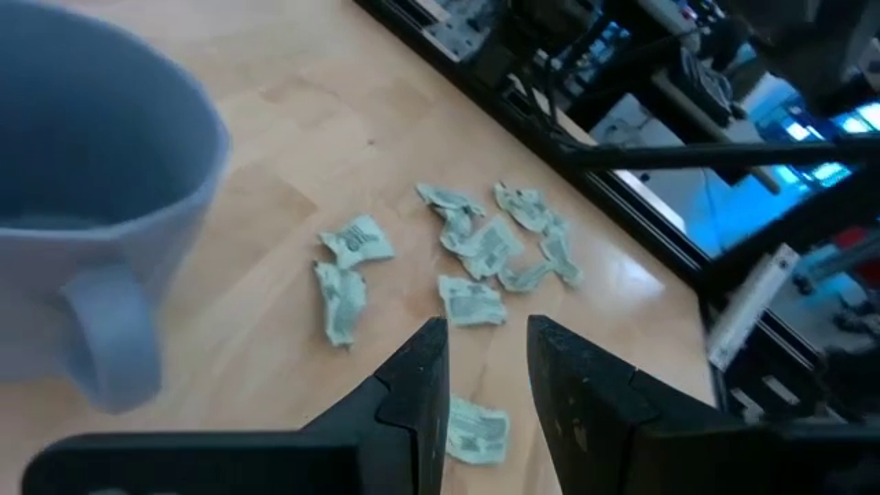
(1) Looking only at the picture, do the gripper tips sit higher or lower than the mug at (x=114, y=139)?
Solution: The gripper tips are lower in the picture.
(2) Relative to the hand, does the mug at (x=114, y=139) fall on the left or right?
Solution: Easy: left.
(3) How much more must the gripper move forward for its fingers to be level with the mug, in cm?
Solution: Looks like 6 centimetres.
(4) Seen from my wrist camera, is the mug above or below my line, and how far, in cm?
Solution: Jog 4 centimetres up.
